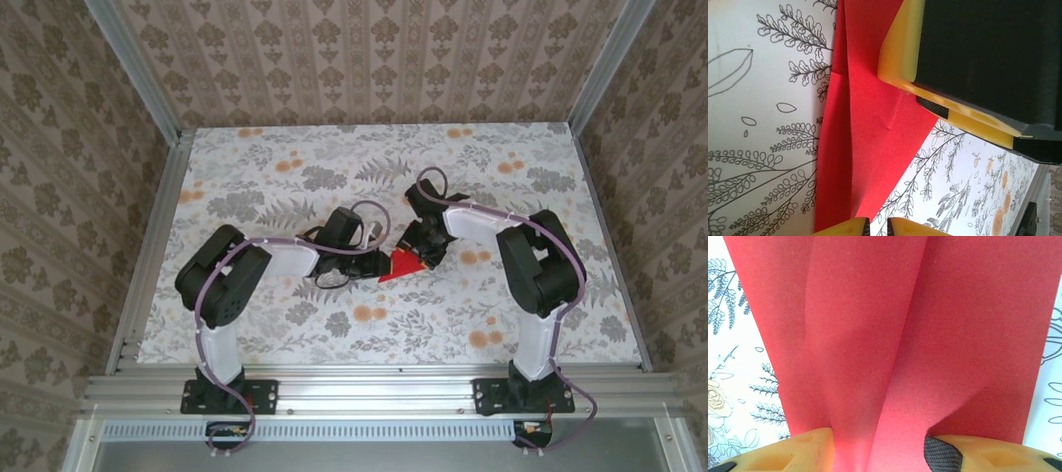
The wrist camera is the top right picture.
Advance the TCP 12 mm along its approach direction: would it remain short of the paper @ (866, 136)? yes
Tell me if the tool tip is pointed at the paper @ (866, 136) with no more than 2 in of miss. yes
